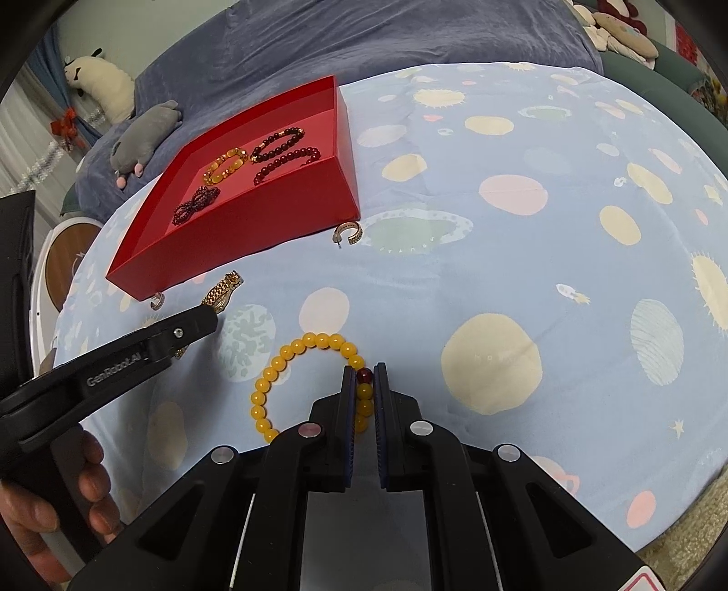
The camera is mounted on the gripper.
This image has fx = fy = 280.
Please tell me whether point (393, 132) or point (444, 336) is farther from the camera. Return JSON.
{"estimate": "point (393, 132)"}
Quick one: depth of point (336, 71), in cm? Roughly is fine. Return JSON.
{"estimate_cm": 63}
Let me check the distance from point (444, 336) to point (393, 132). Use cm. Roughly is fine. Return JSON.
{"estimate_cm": 20}
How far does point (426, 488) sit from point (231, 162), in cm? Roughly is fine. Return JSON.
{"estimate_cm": 39}
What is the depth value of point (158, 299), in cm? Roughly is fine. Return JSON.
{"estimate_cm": 21}
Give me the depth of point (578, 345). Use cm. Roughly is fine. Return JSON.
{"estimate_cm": 10}
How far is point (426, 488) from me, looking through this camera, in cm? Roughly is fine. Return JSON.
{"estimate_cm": 7}
